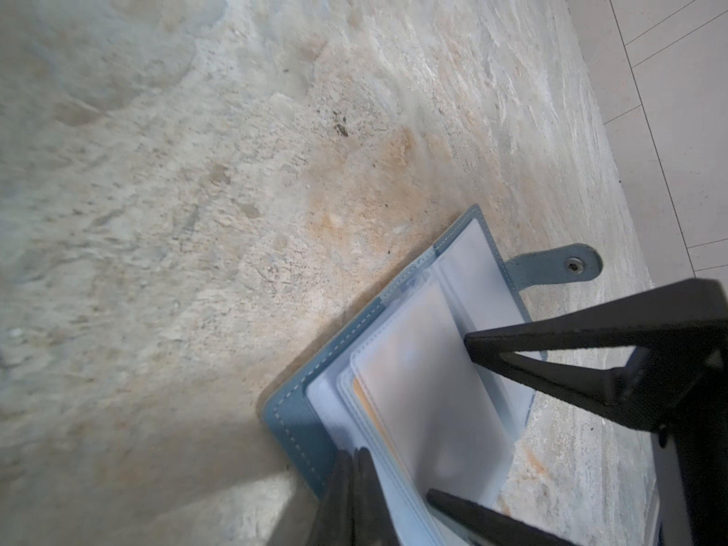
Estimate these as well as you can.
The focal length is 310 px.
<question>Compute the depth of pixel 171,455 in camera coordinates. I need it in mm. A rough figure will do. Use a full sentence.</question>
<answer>As far as I can tell, pixel 171,455 is 71 millimetres from the camera.</answer>
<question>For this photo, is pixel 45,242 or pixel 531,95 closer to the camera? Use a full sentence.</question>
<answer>Between pixel 45,242 and pixel 531,95, the lens is nearest to pixel 45,242.</answer>
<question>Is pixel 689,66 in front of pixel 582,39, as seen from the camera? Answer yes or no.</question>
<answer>yes</answer>
